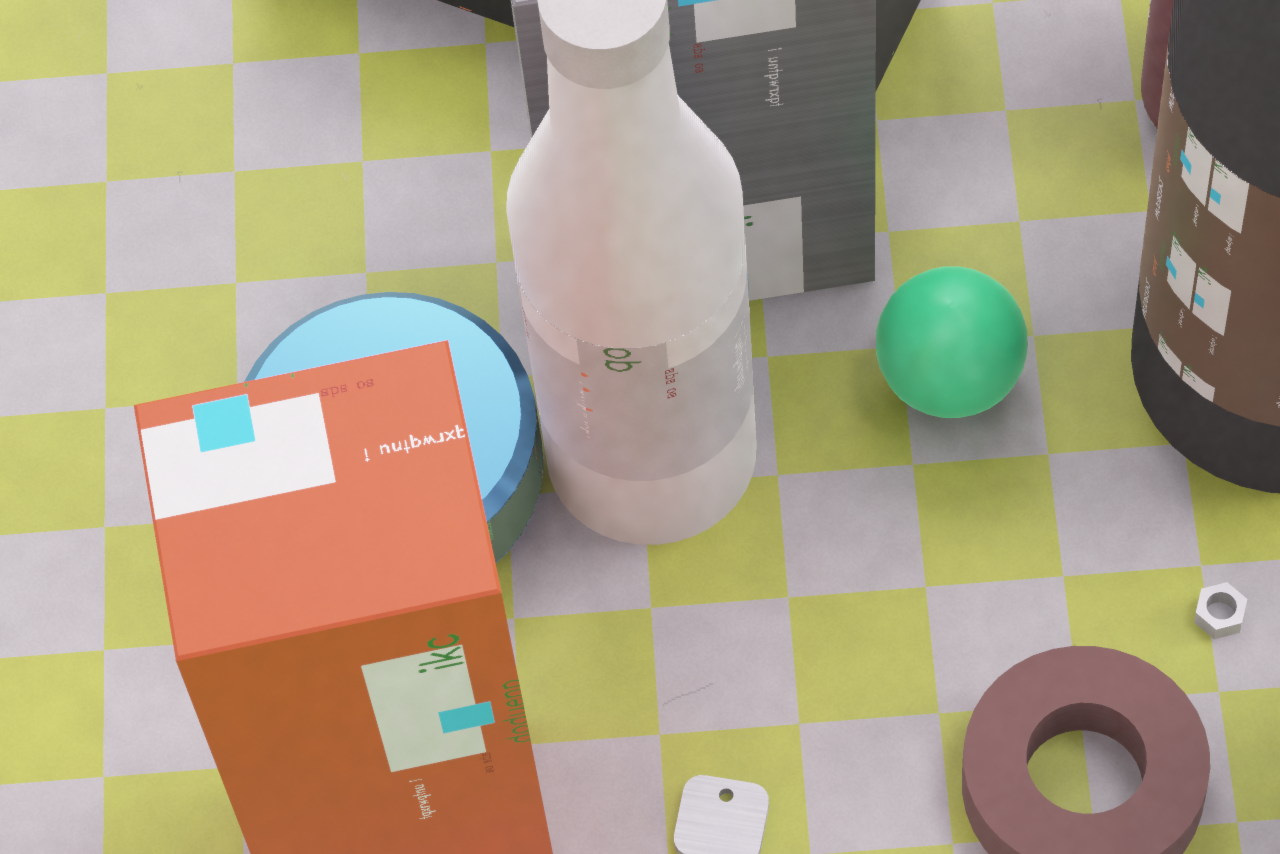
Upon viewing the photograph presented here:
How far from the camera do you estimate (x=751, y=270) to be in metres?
1.11

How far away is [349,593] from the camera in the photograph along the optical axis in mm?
847

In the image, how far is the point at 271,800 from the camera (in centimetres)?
91.8

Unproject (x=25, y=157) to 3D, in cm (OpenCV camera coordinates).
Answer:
(-18.4, -8.1, 116.0)

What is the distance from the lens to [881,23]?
1.13 metres

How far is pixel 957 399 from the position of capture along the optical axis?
1076 millimetres

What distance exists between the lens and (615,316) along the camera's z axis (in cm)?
97.3

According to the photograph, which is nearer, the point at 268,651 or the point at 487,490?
the point at 268,651

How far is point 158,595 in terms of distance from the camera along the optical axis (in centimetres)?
109.0

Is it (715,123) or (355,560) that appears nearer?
(355,560)

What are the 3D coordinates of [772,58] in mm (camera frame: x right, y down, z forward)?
(35, -96, 1012)

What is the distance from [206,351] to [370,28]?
0.390 ft

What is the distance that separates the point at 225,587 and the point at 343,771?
8.1cm

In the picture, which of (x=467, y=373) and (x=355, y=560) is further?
(x=467, y=373)

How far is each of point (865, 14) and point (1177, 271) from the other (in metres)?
0.11

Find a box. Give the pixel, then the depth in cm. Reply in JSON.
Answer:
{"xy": [343, 610], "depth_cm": 84.5}

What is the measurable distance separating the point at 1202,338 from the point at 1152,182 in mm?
45

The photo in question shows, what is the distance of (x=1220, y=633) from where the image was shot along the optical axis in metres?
1.06

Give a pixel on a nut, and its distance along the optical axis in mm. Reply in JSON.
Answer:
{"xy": [1227, 598], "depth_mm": 1068}
